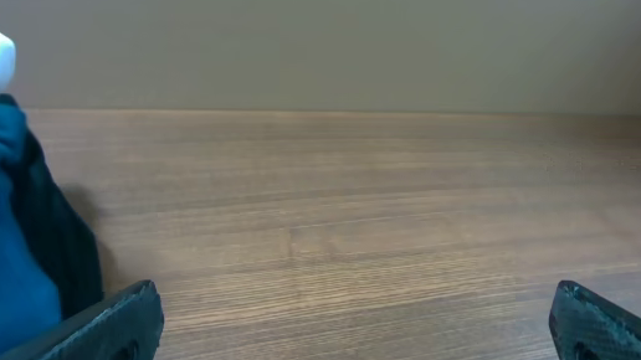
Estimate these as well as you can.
> Give the along-axis distance from the fingertip plane to the cloth at 9,292.
It's 0.074 metres.
> Need the left-right offset of the cloth at 9,292 wrt the fingertips.
My estimate is 0.169 metres to the left.
